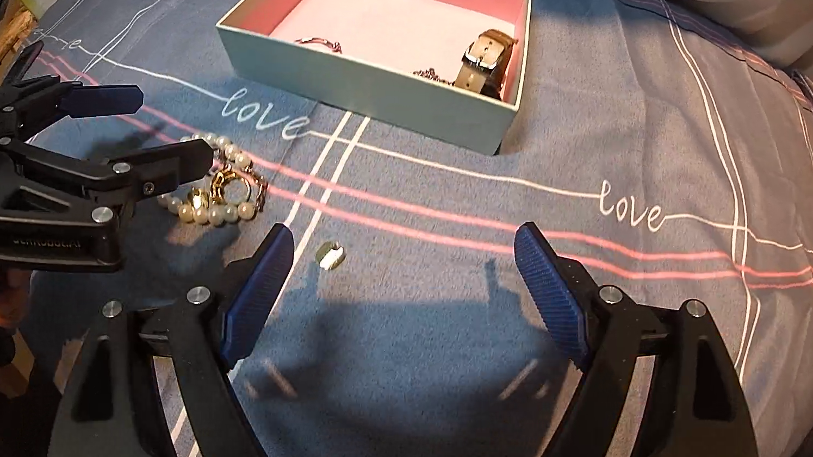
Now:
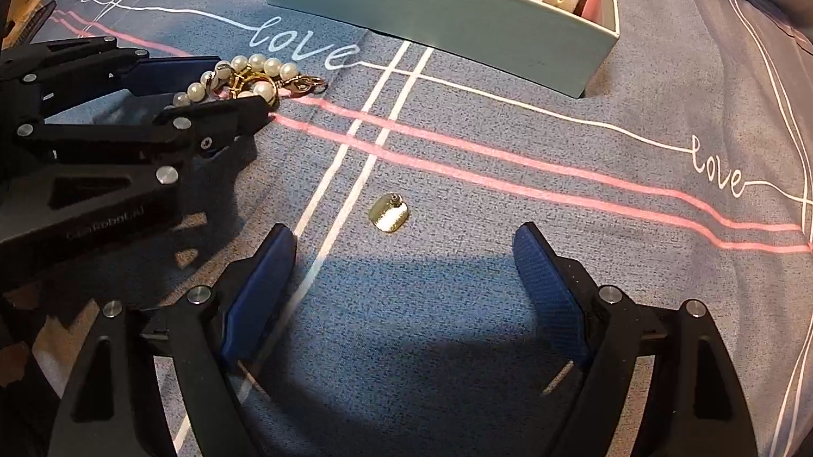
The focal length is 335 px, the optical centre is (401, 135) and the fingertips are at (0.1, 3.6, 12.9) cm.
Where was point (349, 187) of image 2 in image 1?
[300, 235]
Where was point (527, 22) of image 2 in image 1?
[441, 100]
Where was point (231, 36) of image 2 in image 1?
[207, 105]
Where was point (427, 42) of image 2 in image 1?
[366, 112]
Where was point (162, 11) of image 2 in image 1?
[147, 74]
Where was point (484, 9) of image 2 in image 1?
[408, 90]
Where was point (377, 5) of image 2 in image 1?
[325, 83]
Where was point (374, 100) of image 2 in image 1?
[320, 165]
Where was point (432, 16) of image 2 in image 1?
[368, 93]
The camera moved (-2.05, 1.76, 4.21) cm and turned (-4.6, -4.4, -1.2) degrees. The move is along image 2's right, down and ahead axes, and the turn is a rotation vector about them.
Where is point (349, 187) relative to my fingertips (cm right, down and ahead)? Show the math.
Same point in image 1: (300, 235)
Lens distortion: too large to triangulate
Estimated depth ≈ 13.2 cm
Right of the camera = (x - centre x) * depth / focal length = (349 - 401) * 13.2 / 335 = -2.0 cm
Down from the camera = (y - centre y) * depth / focal length = (187 - 135) * 13.2 / 335 = 2.0 cm
From the fingertips = (right, down, depth) - fingertips = (-2.0, 2.0, 13.2) - (0.1, 3.6, 12.9) = (-2.1, -1.6, 0.3) cm
Between the fingers? maybe
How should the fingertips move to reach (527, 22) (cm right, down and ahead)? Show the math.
Same point in image 1: (441, 100)
Lens distortion: too large to triangulate
Estimated depth ≈ 13.5 cm
Right of the camera ≈ 5.6 cm
Down from the camera ≈ -5.1 cm
From the fingertips = (right, down, depth) - fingertips = (5.6, -5.1, 13.5) - (0.1, 3.6, 12.9) = (5.5, -8.7, 0.6) cm
Between the fingers? no
